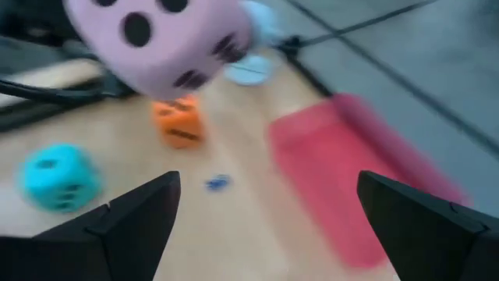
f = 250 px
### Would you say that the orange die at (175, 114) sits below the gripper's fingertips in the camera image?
No.

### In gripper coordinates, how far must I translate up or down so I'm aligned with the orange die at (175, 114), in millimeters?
Down: 55 millimeters.

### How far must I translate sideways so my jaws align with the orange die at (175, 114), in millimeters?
Left: 134 millimeters.

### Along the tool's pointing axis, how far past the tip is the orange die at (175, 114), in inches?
12.7 inches.

